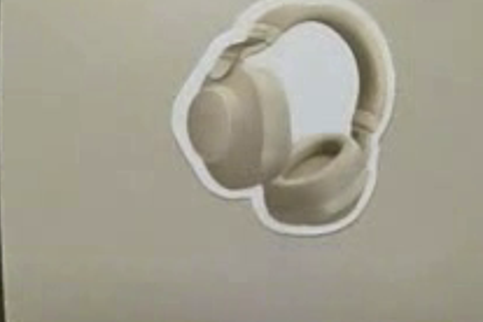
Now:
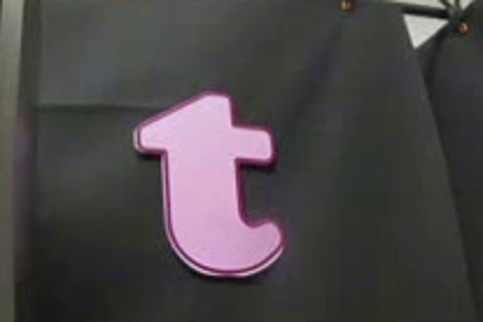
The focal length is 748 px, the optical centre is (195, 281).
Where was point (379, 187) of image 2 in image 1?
out of view
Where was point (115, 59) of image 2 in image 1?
out of view
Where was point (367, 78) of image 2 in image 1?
out of view
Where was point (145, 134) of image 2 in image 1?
out of view
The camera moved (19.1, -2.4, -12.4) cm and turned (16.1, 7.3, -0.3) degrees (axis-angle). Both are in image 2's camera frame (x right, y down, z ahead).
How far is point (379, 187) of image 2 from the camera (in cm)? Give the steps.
Match in image 1: out of view, so can't triangulate
Depth by eye ≈ 73.6 cm
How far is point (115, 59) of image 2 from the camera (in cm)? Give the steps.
Match in image 1: out of view, so can't triangulate
Depth by eye ≈ 71.7 cm
